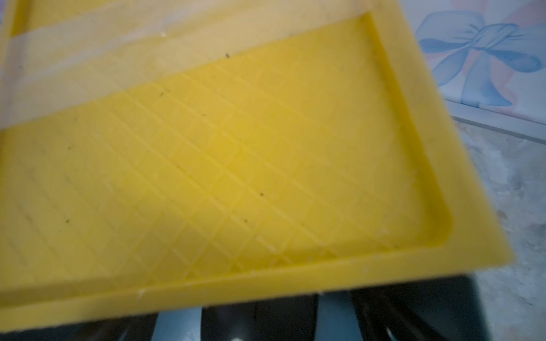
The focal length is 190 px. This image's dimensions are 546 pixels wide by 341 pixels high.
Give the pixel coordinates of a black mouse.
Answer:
(227, 321)

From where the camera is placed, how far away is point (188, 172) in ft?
0.217

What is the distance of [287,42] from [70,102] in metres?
0.088

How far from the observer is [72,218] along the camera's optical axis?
7.1 cm

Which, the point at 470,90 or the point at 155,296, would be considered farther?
the point at 470,90

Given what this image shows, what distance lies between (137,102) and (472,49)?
36.0cm

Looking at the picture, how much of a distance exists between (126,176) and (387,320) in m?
0.106

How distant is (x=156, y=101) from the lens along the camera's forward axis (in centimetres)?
7.1

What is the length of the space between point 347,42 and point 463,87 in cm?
33.6

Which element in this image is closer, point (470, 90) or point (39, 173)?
point (39, 173)

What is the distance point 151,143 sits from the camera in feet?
0.229

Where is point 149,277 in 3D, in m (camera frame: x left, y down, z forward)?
(0.037, 0.032, 0.062)

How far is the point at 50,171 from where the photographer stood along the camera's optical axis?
7.5 centimetres

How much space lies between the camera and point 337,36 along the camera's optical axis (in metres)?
0.066

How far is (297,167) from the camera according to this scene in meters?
0.061

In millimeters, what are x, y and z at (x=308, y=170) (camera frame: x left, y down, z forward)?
(-15, 0, 61)

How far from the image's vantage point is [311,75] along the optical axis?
0.065 meters
